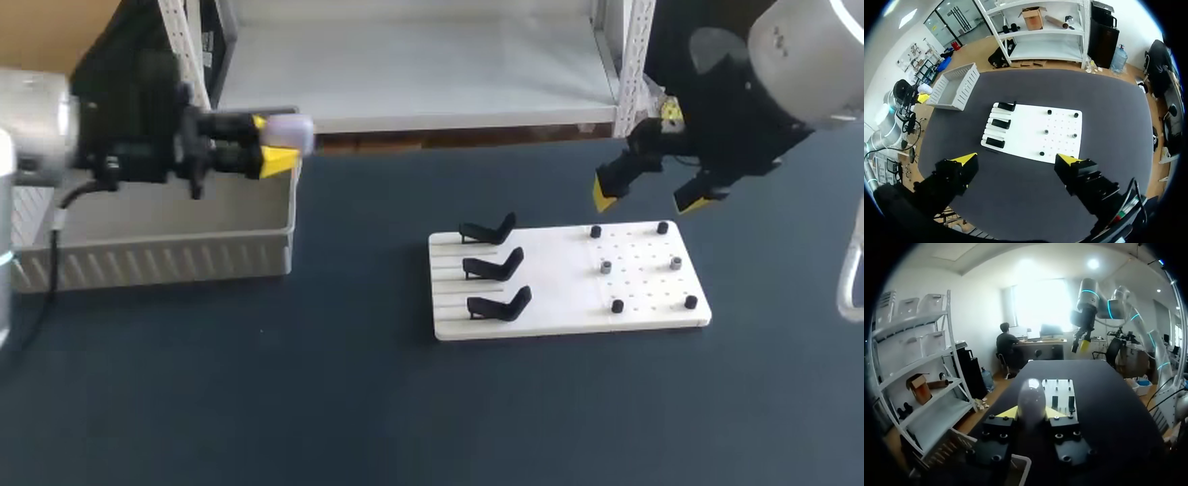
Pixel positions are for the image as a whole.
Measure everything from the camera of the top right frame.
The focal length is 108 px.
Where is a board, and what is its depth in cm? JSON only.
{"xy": [1033, 143], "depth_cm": 28.7}
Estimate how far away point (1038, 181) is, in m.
0.25
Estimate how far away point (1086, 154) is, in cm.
23.7
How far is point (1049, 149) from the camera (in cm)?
26.9
